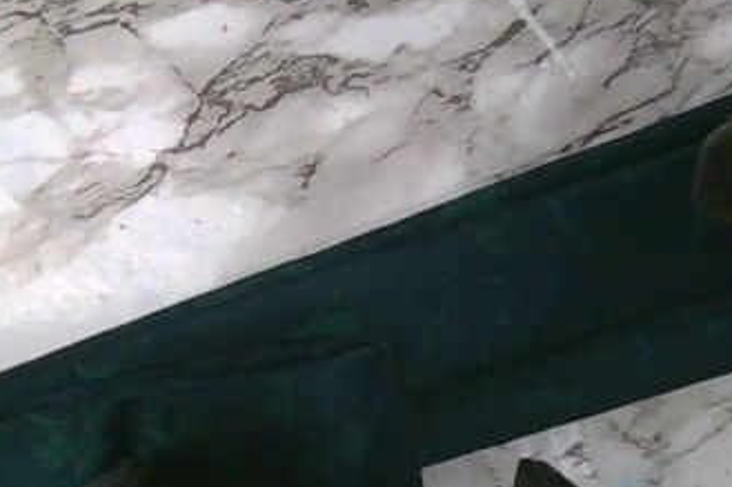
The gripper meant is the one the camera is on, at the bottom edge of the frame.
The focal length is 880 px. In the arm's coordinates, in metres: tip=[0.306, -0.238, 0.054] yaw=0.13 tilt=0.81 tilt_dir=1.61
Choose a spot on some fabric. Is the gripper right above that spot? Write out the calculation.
Fabric: at (288, 399)
Where the gripper would land: (332, 463)
Error right in the picture ≈ -0.008 m
Error up in the picture ≈ 0.012 m
Picture right, in the arm's axes = (cos(yaw), sin(yaw)) = (cos(0.13), sin(0.13)) = (0.992, 0.130)
Picture up, in the arm's axes = (-sin(yaw), cos(yaw)) = (-0.130, 0.992)
Move = error right * picture right + error up * picture up = -0.008 * (0.992, 0.130) + 0.012 * (-0.130, 0.992) = (-0.009, 0.011) m
New position = tip + move = (0.306, -0.238) + (-0.009, 0.011) = (0.297, -0.227) m
Length of the move = sqrt((-0.009)^2 + 0.011^2) = 0.014 m
Lined up (within 0.02 m)? 0.014 < 0.02, so yes
